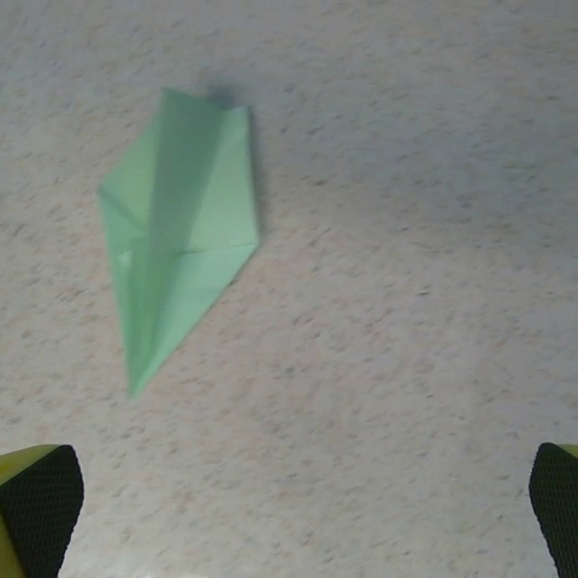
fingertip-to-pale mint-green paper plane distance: 0.258m.
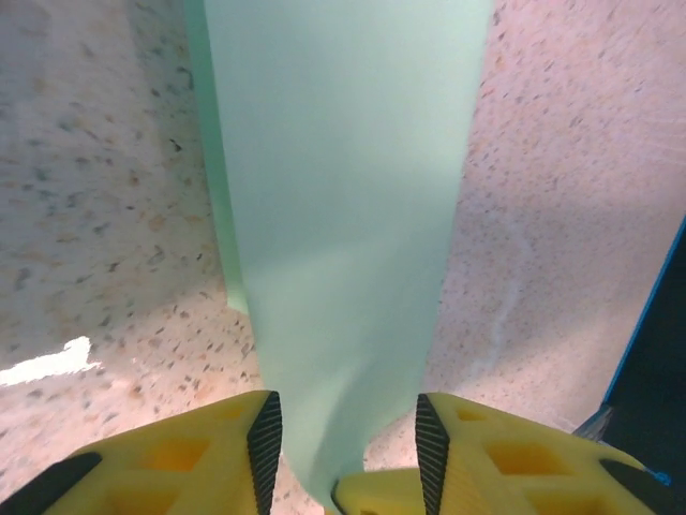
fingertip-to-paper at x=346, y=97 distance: 0.087m.
